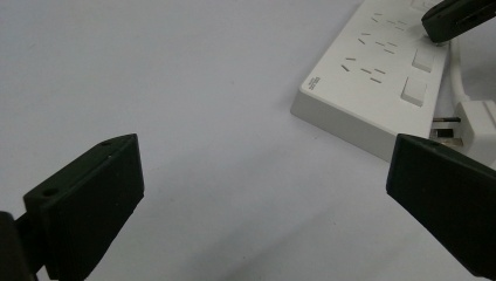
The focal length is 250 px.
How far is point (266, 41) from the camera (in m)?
0.24
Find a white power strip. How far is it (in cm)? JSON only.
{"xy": [365, 98], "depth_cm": 17.1}
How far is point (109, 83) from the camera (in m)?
0.20
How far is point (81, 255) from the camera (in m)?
0.06
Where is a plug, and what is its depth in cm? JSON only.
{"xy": [476, 111], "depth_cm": 15.9}
